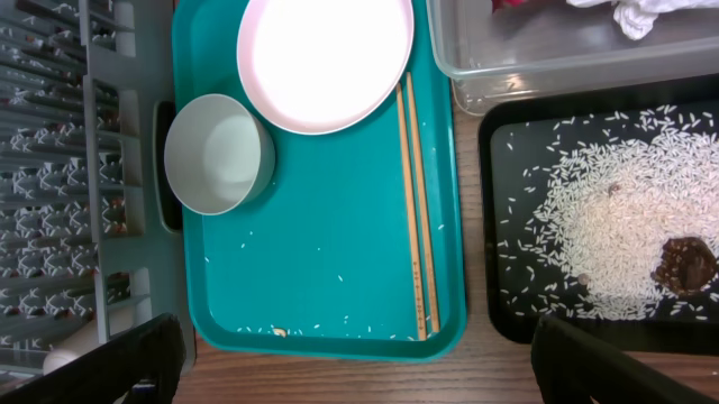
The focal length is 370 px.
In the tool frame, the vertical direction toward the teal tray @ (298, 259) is down.
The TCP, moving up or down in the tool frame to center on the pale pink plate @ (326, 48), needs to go 5.8 cm up.
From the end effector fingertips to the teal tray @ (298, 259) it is 29.1 cm.
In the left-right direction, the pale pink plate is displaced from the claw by 3.2 cm left.
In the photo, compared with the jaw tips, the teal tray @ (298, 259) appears higher.
